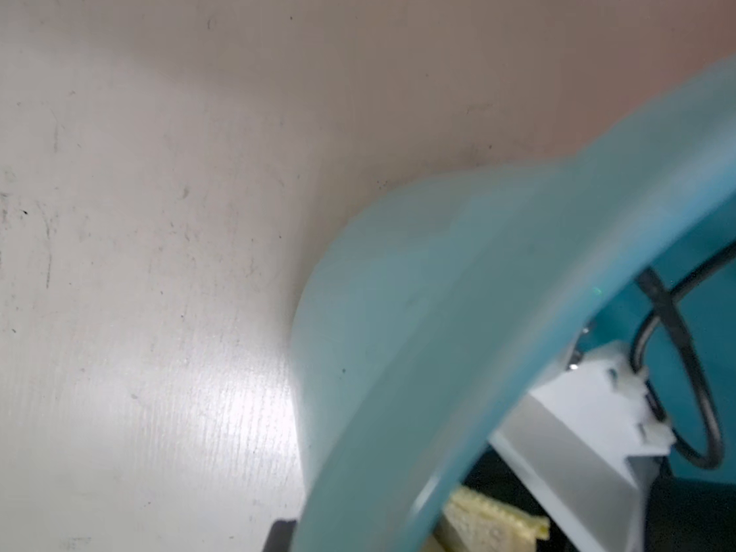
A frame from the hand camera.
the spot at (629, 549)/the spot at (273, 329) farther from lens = the spot at (273, 329)
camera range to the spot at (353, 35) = 216 mm
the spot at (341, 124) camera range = 223 mm
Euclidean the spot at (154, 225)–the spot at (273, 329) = 78 mm
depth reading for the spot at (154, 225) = 207 mm
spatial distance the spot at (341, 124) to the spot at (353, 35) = 39 mm
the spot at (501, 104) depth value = 245 mm
